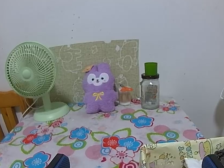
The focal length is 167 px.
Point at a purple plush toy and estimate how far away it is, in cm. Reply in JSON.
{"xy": [99, 88], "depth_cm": 66.8}
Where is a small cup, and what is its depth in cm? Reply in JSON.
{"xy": [124, 97], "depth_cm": 73.6}
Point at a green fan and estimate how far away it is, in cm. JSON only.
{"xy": [32, 80], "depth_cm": 51.5}
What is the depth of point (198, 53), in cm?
76.6
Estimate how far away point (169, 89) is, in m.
0.828
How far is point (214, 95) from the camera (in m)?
0.864
